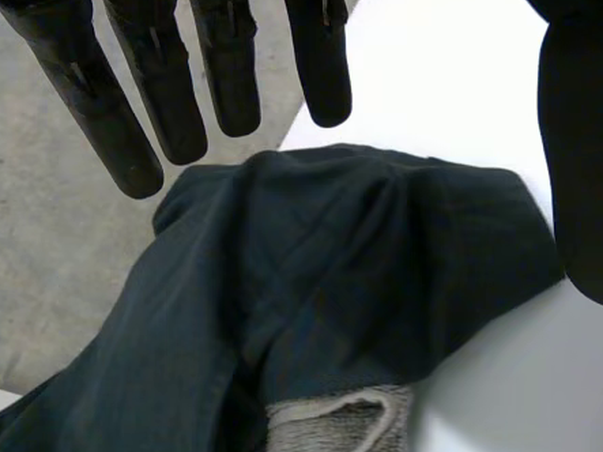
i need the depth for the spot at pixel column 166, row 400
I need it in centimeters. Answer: 23.3
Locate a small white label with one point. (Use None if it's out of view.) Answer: None
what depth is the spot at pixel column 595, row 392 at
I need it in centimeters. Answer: 16.2
